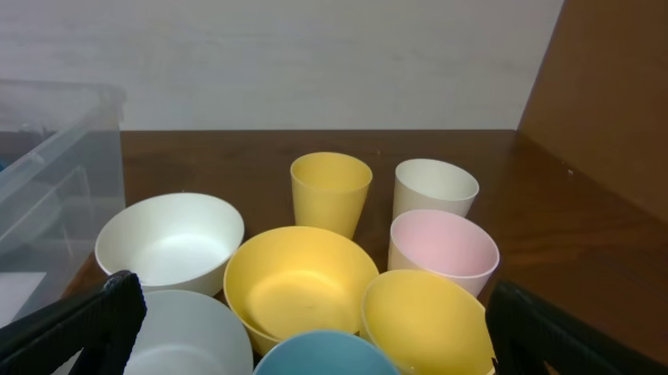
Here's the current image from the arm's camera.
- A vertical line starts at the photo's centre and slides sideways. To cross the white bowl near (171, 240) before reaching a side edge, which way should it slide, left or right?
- left
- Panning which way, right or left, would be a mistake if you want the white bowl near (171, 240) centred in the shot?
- right
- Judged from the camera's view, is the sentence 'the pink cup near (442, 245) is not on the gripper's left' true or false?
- true
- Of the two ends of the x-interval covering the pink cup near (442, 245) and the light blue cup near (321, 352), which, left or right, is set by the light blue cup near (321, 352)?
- left
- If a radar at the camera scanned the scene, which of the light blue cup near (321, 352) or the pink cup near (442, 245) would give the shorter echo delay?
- the light blue cup
